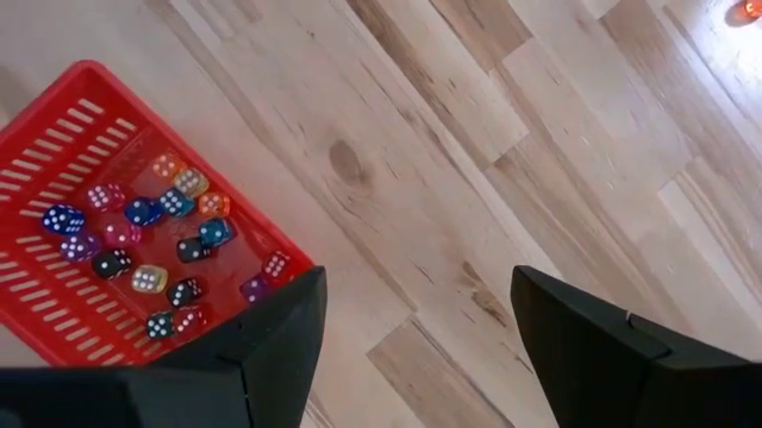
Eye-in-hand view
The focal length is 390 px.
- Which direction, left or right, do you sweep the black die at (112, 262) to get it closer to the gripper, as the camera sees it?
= right
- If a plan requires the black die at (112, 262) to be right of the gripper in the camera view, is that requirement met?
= no
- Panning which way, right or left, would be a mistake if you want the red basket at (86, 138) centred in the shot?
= right
